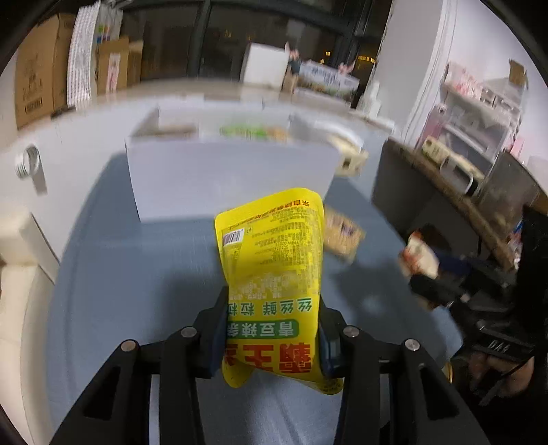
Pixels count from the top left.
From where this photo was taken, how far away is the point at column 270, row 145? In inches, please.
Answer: Approximately 9.3 inches.
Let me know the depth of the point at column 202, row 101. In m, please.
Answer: Approximately 0.383 meters.
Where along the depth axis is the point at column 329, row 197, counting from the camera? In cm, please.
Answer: Approximately 40.5 centimeters.
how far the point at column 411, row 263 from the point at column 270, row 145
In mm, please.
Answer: Approximately 200 millimeters.
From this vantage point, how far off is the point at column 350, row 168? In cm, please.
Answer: Approximately 47.2 centimeters.
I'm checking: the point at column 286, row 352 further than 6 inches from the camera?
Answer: Nope.
